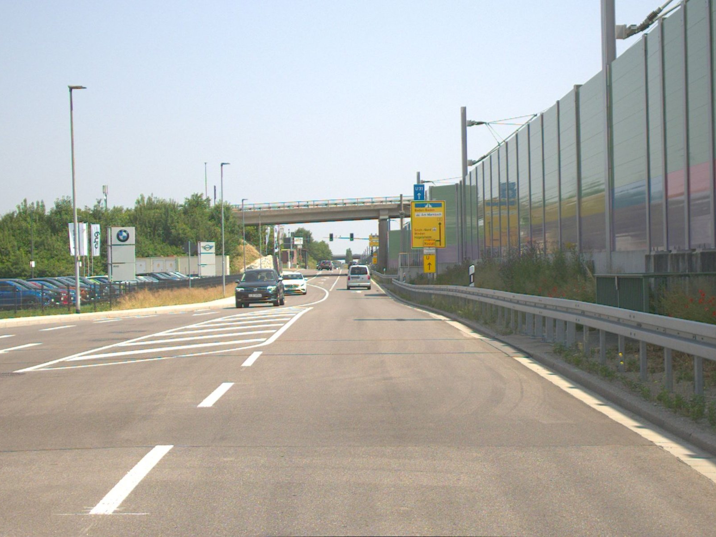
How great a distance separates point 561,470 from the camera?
10531mm

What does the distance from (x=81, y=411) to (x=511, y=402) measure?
14.1 feet

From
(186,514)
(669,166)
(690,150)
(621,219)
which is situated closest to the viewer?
(186,514)

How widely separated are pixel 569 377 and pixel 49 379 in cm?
652

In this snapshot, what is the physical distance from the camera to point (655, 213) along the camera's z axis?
109 feet

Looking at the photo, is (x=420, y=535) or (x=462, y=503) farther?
(x=462, y=503)

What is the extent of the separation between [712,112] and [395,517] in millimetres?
20288

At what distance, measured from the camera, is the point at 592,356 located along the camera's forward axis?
70.0 ft

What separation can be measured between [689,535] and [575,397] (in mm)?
7892

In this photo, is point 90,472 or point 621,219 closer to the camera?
point 90,472

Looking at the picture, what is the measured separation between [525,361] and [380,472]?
1108 cm

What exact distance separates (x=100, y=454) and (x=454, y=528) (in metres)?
4.02

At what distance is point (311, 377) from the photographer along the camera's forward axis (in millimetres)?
18958

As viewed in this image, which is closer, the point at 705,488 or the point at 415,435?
the point at 705,488

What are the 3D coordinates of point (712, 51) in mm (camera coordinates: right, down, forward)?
(6343, -3855, 27350)

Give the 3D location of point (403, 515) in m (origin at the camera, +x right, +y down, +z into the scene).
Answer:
(0.26, 1.39, 8.67)

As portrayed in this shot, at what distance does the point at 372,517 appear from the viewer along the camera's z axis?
8568 millimetres

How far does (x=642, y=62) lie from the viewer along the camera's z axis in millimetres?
34456

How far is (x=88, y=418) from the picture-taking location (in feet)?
46.5

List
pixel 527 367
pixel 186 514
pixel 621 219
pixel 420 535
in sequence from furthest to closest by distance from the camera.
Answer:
pixel 621 219 → pixel 527 367 → pixel 186 514 → pixel 420 535

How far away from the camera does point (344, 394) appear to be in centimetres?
1638

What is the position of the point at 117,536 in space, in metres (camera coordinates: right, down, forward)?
(-1.26, 1.39, 8.03)

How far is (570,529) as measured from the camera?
27.0ft
